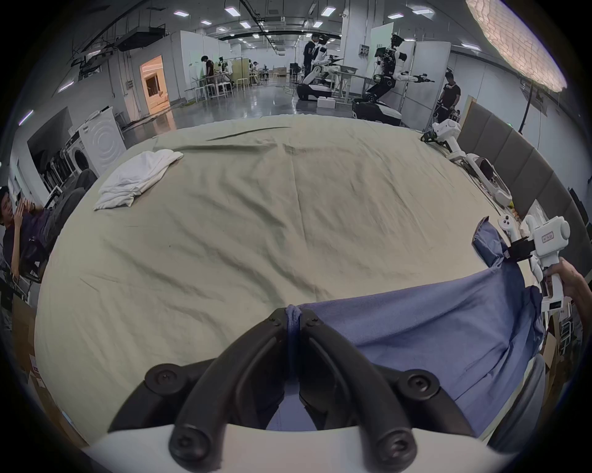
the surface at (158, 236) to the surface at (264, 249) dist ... 18.7 cm
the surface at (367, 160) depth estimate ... 38.9 cm
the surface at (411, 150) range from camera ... 49.2 cm
